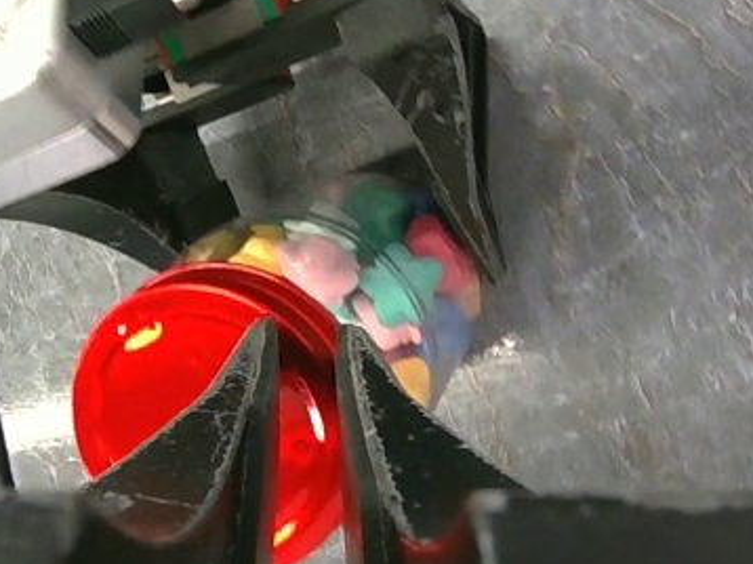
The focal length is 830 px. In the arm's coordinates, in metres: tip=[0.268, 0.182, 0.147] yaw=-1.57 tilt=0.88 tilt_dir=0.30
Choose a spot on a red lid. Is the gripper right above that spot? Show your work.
Red lid: at (152, 354)
Going straight down, the gripper lands at: (412, 303)
Error right in the image ≈ -0.036 m
Error up in the image ≈ -0.003 m
Image right, in the arm's axes = (cos(yaw), sin(yaw)) = (cos(-1.57), sin(-1.57)) = (0.001, -1.000)
Image up, in the arm's axes = (-sin(yaw), cos(yaw)) = (1.000, 0.001)
Move = error right × image right + error up × image up = -0.036 × (0.001, -1.000) + (-0.003) × (1.000, 0.001) = (-0.003, 0.036) m
New position = tip + move = (0.268, 0.182) + (-0.003, 0.036) = (0.265, 0.218) m
Distance to move = √((-0.003)² + 0.036²) = 0.036 m
Lined up (within 0.02 m)? 0.036 ≥ 0.02, so no
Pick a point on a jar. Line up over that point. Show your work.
Jar: at (362, 253)
Going straight down, the gripper lands at: (412, 303)
Error right in the image ≈ -0.013 m
Error up in the image ≈ 0.014 m
Image right, in the arm's axes = (cos(yaw), sin(yaw)) = (cos(-1.57), sin(-1.57)) = (0.001, -1.000)
Image up, in the arm's axes = (-sin(yaw), cos(yaw)) = (1.000, 0.001)
Move = error right × image right + error up × image up = -0.013 × (0.001, -1.000) + 0.014 × (1.000, 0.001) = (0.014, 0.013) m
New position = tip + move = (0.268, 0.182) + (0.014, 0.013) = (0.282, 0.195) m
Distance to move = √(0.014² + 0.013²) = 0.019 m
Lined up before the move (within 0.02 m)? 0.019 < 0.02, so yes
